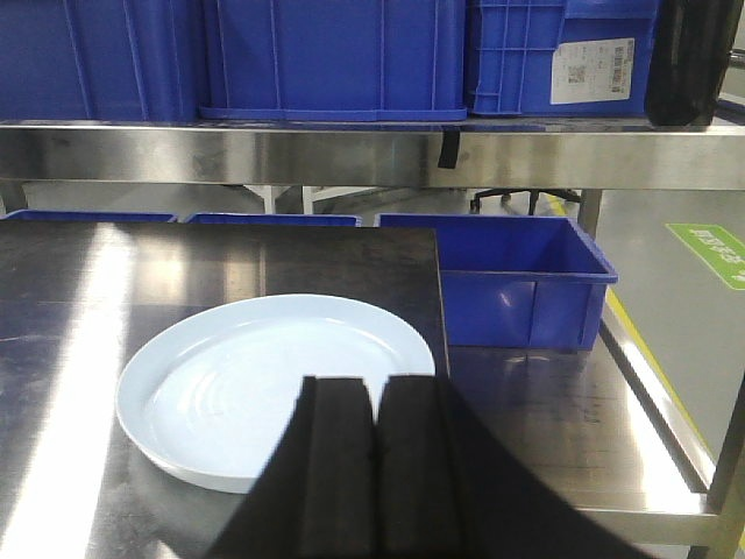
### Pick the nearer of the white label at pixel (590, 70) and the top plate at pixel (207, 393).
top plate

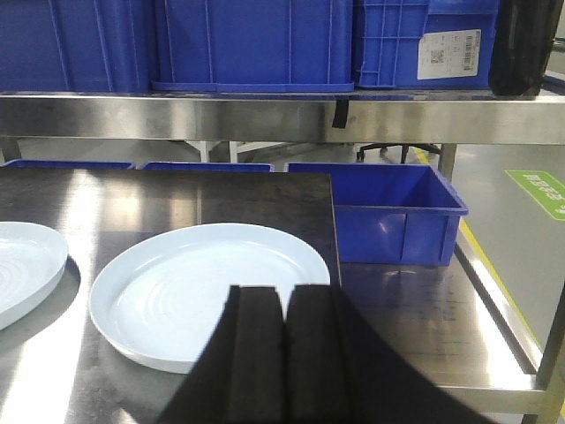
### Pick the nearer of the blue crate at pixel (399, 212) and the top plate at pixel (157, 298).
top plate

